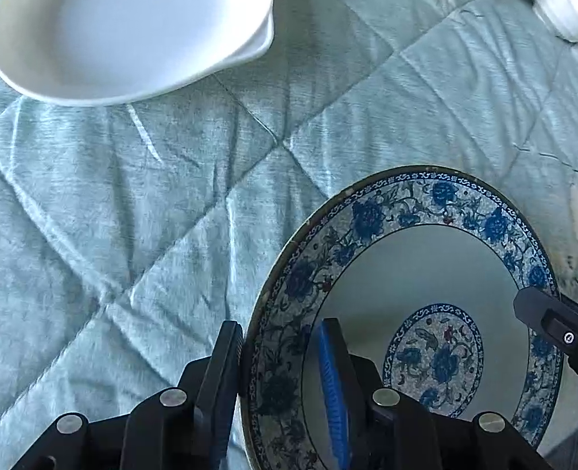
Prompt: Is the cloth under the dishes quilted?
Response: Yes, it has stitched quilting lines.

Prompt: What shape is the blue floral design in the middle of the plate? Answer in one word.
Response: Round

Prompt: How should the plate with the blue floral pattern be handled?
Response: Grip it gently by the rim and keep it level so it doesn't slip or chip.

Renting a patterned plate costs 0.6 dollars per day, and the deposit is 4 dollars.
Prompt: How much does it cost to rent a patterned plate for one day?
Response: It costs 0.6 dollars per day.

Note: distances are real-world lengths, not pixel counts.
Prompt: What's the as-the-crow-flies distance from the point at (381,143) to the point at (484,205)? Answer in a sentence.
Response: The point at (381,143) and the point at (484,205) are 0.061 metres apart.

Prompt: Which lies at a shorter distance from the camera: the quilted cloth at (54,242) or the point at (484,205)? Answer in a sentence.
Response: The quilted cloth at (54,242) and the point at (484,205) differ in depth, and the closer of them is the quilted cloth at (54,242).

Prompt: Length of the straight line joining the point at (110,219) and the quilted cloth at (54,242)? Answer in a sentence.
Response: distance from the point at (110,219) to the quilted cloth at (54,242) is roughly 0.027 metres

